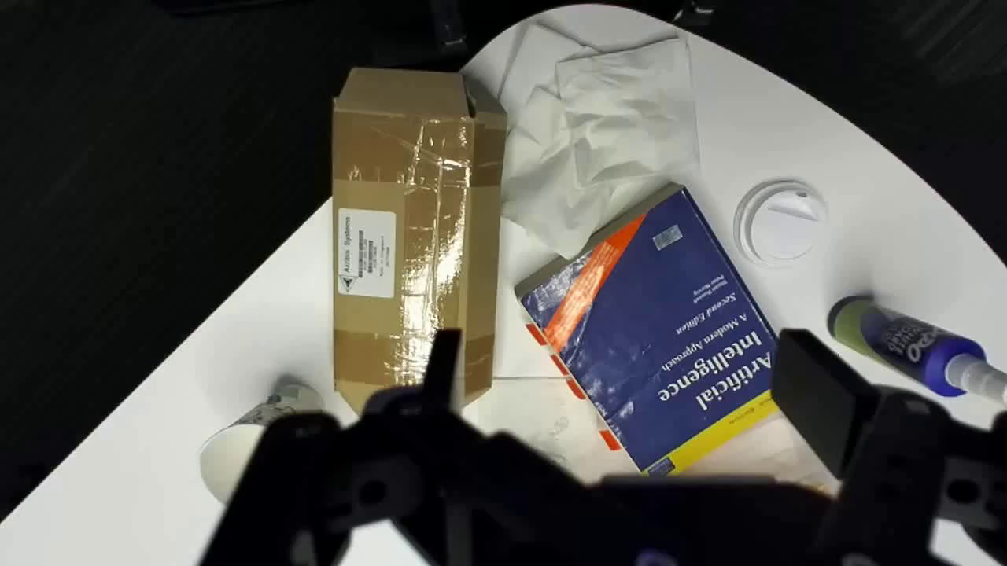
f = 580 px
check: width of the blue book located at (648, 321) < 3.4 inches? Return a boolean.
false
What's the actual width across the small round white plastic lid located at (781, 217)? Roughly is fine.
Roughly 3 inches.
Length of the straight line joining the blue book located at (648, 321) and the small round white plastic lid located at (781, 217)? Roughly is fine.
Looks like 6 inches.
